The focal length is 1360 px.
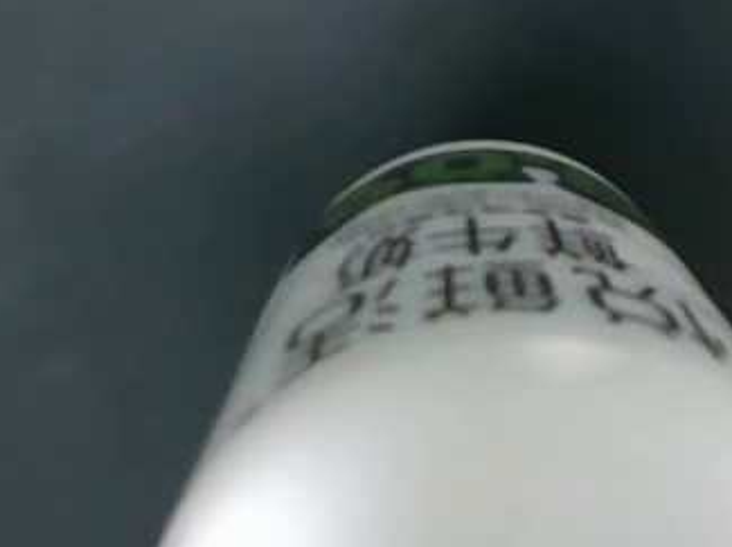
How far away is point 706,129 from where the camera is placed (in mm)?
298

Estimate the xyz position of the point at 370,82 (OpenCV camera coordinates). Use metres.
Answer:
(0.001, -0.039, 0.282)

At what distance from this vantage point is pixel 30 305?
27.5 centimetres

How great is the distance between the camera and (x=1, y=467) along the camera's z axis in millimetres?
284

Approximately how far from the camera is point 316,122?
0.281 meters

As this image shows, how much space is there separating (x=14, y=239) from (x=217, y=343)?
4.6 cm

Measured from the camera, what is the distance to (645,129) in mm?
294

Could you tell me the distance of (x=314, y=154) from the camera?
0.924 ft

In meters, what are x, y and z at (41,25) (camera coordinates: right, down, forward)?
(-0.059, -0.046, 0.260)

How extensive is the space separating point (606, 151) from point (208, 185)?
0.280 ft

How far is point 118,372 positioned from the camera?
286 millimetres

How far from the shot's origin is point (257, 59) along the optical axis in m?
0.275

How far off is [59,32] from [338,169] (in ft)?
0.197

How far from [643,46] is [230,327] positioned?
10.5 cm

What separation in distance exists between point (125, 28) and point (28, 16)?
0.057 ft

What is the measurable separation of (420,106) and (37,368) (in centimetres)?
9.4

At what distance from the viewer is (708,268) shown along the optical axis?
0.309m

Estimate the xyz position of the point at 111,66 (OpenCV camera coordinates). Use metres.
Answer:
(-0.048, -0.039, 0.266)
